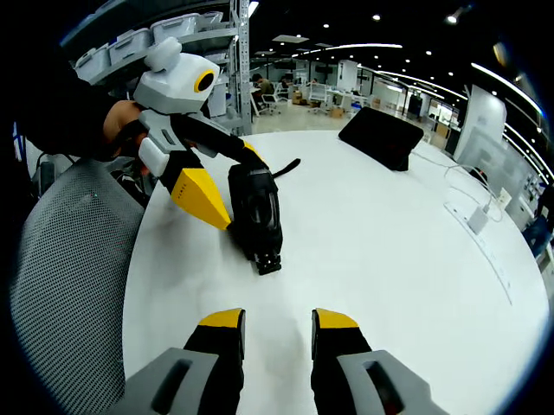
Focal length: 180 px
distance from camera to the spot at pixel [417, 322] (metres): 0.131
distance from camera to the spot at pixel [419, 316] (metres): 0.136
distance from camera to the spot at pixel [402, 166] (metres): 0.354
